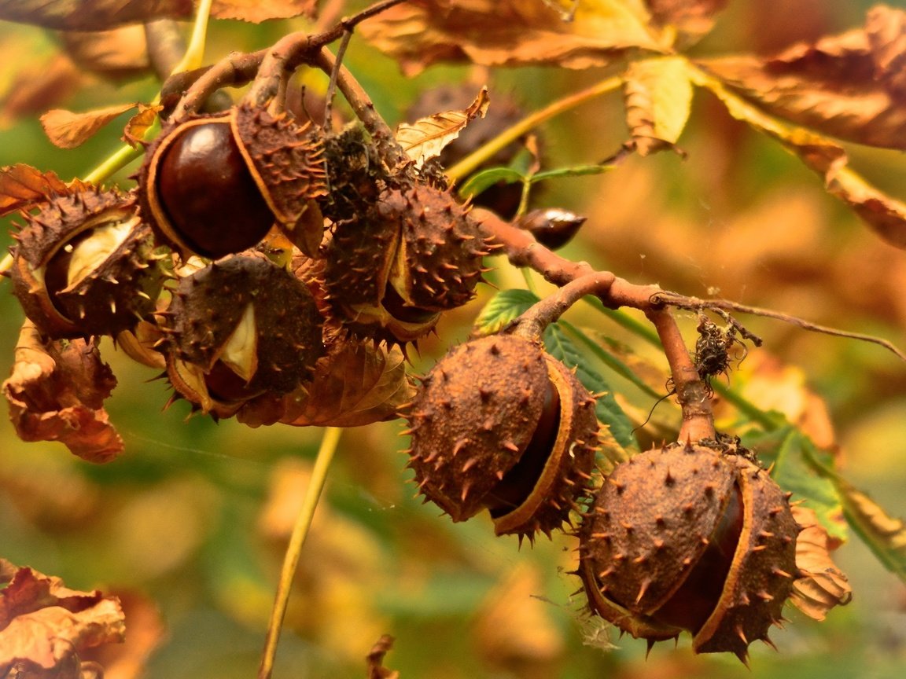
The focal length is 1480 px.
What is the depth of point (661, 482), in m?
0.349
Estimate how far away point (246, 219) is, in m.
0.342
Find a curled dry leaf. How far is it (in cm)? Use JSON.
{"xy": [340, 391], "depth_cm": 42.3}
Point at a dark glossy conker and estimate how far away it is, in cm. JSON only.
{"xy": [209, 192], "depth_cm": 33.7}
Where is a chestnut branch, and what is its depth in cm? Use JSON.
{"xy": [611, 297], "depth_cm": 38.9}
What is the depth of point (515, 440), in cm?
35.2
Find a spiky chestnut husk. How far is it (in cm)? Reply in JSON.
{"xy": [690, 548], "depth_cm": 34.5}
